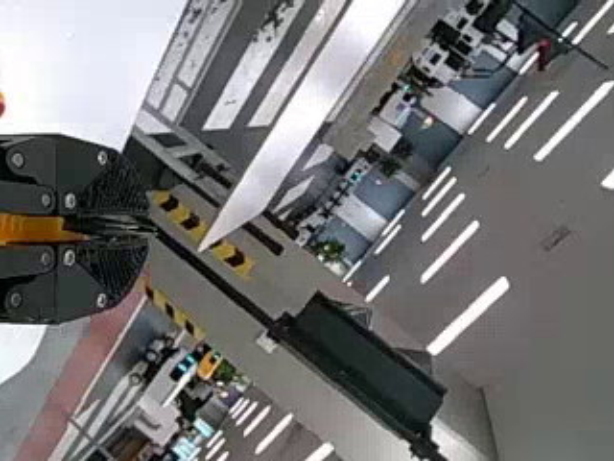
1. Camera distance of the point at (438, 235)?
Depth: 8.03 m.
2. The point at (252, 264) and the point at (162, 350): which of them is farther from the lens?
The more distant is the point at (162, 350).
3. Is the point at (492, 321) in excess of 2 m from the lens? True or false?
True.
